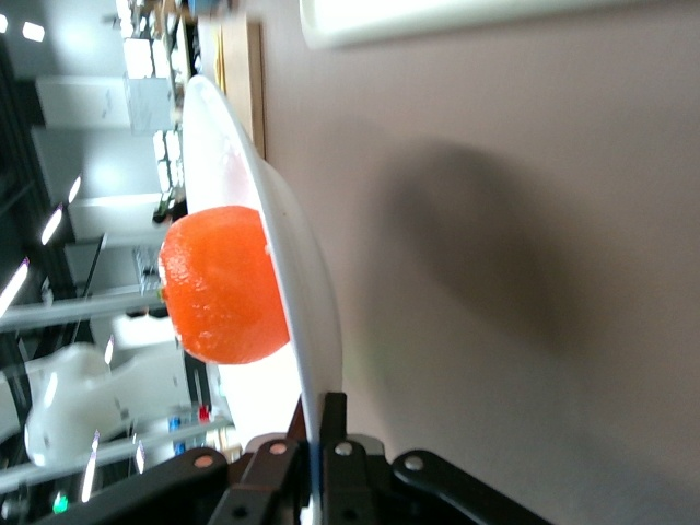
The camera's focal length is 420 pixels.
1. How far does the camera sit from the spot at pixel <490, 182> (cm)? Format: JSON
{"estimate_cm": 17.0}
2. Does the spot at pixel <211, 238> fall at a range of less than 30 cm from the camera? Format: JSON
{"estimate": true}
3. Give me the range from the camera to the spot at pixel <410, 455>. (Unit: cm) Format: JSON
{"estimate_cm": 11.2}
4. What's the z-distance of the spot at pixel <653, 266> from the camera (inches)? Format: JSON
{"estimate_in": 4.5}
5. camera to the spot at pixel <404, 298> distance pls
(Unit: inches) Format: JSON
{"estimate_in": 9.9}
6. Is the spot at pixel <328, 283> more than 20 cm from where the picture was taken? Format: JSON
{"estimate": false}
